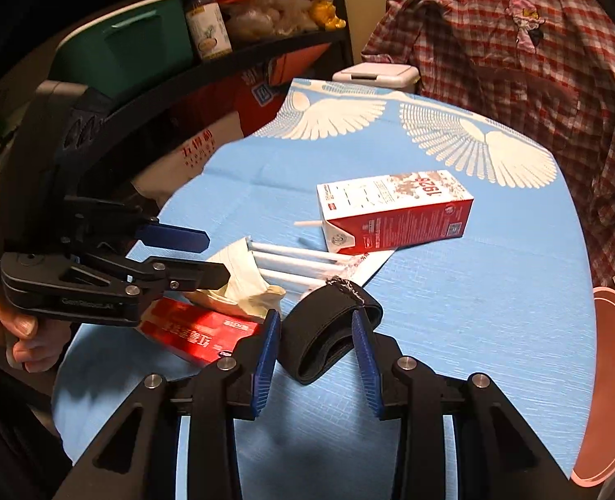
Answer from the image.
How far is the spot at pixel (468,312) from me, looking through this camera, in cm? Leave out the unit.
14.1
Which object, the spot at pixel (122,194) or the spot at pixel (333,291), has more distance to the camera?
spot at pixel (122,194)
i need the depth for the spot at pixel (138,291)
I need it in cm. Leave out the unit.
9.2
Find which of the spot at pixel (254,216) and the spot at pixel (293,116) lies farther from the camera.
spot at pixel (293,116)
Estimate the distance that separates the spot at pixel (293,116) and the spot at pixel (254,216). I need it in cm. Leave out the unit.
24.5
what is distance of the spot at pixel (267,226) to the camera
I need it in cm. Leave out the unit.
23.2
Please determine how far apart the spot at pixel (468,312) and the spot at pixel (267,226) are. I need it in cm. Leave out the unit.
18.2
